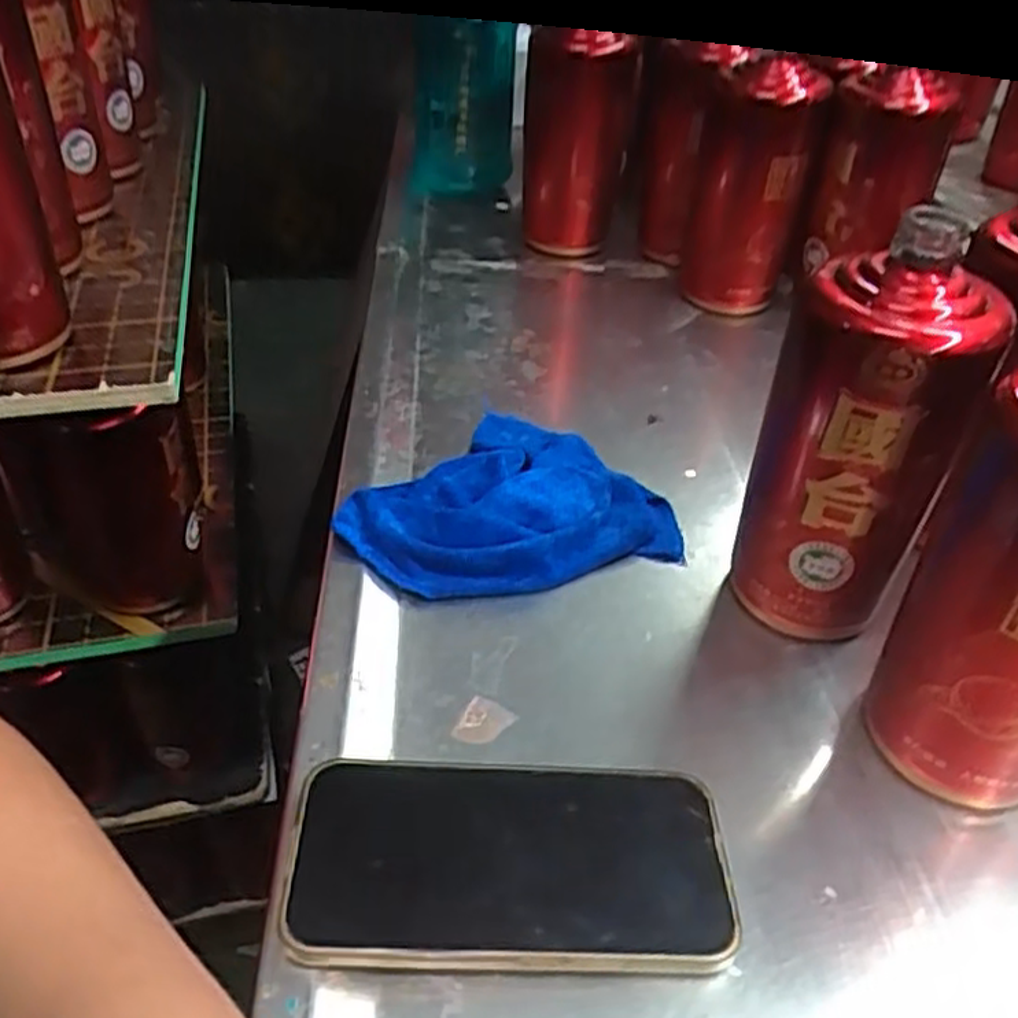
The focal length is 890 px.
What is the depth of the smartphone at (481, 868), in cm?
32.8
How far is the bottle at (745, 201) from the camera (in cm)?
65.9
